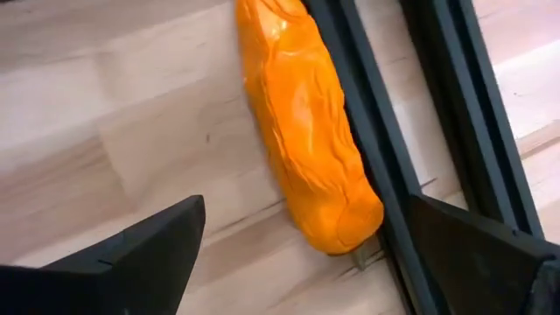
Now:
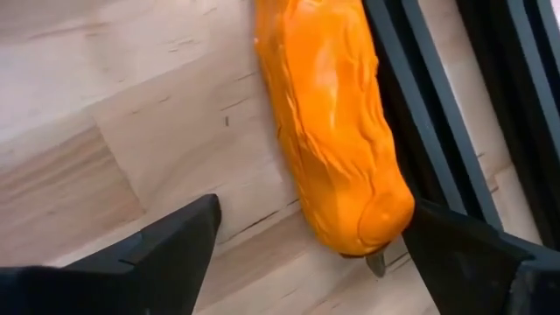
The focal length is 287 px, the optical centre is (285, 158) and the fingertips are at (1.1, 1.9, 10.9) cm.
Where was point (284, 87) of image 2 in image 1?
[270, 120]
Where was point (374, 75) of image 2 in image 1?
[342, 108]
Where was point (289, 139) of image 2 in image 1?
[276, 161]
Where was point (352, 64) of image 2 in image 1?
[322, 101]
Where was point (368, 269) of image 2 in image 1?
[350, 263]
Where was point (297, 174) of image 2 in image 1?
[284, 186]
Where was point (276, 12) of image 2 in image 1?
[260, 60]
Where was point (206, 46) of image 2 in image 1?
[196, 74]
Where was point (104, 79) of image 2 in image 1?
[108, 98]
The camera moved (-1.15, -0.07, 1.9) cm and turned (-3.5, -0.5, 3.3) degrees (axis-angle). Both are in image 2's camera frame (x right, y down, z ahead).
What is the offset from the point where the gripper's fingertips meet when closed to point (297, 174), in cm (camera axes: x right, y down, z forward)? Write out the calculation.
In image 1: (284, 186)
Lens distortion: small
Without the rotation = (284, 186) rotated by (3.5, 0.5, -3.3) degrees = (288, 168)
Parallax in x = 288 - 297 = -9 px, too small to triangulate
Depth by eye ≈ 10.2 cm
Right of the camera = (x - centre x) × depth / focal length = (297 - 285) × 10.2 / 287 = 0.4 cm
Down from the camera = (y - centre y) × depth / focal length = (174 - 158) × 10.2 / 287 = 0.6 cm
Offset = (right, down, depth) - fingertips = (0.4, 0.6, 10.2) - (1.1, 1.9, 10.9) = (-0.7, -1.3, -0.7) cm
Would closing now pinch that exact spot? maybe
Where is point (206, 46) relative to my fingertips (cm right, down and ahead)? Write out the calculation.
In image 1: (196, 74)
Lens distortion: small
Without the rotation = (196, 74) rotated by (3.5, 0.5, -3.3) degrees = (192, 60)
Parallax in x = 192 - 206 = -14 px
Pixels from centre = 192 - 285 = -93 px
Depth = (focal length × move right - pixels from centre × move ahead) / parallax = (287 × (-1.15) - (-93) × 1.9) / (-14) = (-330.05 - (-176.7)) / (-14) = -153.35 / (-14) = 11.0 cm
Right of the camera = (x - centre x) × depth / focal length = (206 - 285) × 11.0 / 287 = -3.0 cm
Down from the camera = (y - centre y) × depth / focal length = (46 - 158) × 11.0 / 287 = -4.3 cm
Offset = (right, down, depth) - fingertips = (-3.0, -4.3, 11.0) - (1.1, 1.9, 10.9) = (-4.1, -6.2, 0.1) cm
Would closing now pinch that exact spot? no
